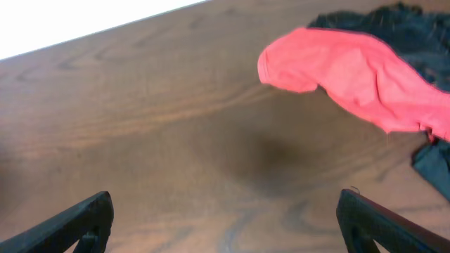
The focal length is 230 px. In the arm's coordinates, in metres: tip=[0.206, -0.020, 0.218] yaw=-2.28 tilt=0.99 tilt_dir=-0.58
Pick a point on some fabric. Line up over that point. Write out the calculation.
Fabric: pixel (415, 31)
Spot straight below the gripper: (256, 246)
Gap right in the image ≈ 0.267 m
Gap up in the image ≈ 0.290 m
Image right, in the arm's axes = (cos(yaw), sin(yaw)) = (cos(-2.28), sin(-2.28)) = (-0.651, -0.759)
Image up, in the arm's axes = (-sin(yaw), cos(yaw)) = (0.759, -0.651)
Move = gap right · image right + gap up · image up = 0.267 · (-0.651, -0.759) + 0.290 · (0.759, -0.651) = (0.046, -0.391) m
Target = tip + move = (0.206, -0.020) + (0.046, -0.391) = (0.252, -0.411) m
Distance to move = √(0.046² + (-0.391)²) = 0.394 m
Lined up to begin with (within 0.02 m)? 0.394 ≥ 0.02, so no
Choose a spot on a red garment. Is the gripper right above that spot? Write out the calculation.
Red garment: pixel (344, 60)
Spot straight below the gripper: (256, 246)
Gap right in the image ≈ 0.156 m
Gap up in the image ≈ 0.254 m
Image right, in the arm's axes = (cos(yaw), sin(yaw)) = (cos(-2.28), sin(-2.28)) = (-0.651, -0.759)
Image up, in the arm's axes = (-sin(yaw), cos(yaw)) = (0.759, -0.651)
Move = gap right · image right + gap up · image up = 0.156 · (-0.651, -0.759) + 0.254 · (0.759, -0.651) = (0.091, -0.284) m
Target = tip + move = (0.206, -0.020) + (0.091, -0.284) = (0.297, -0.304) m
Distance to move = √(0.091² + (-0.284)²) = 0.298 m
Lined up (within 0.02 m)? 0.298 ≥ 0.02, so no
